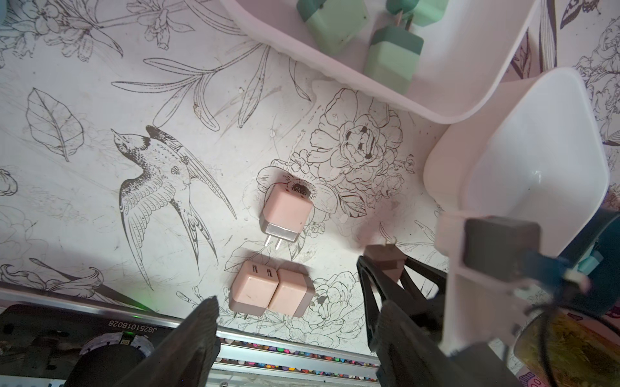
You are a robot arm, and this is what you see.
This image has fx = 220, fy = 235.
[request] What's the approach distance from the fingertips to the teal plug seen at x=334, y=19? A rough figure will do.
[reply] 14 centimetres
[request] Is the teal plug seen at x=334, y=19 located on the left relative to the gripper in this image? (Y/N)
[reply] N
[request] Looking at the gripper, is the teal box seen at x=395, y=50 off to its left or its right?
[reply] right
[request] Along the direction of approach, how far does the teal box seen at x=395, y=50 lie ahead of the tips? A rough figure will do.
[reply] 16 centimetres
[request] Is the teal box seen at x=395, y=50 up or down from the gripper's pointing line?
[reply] up
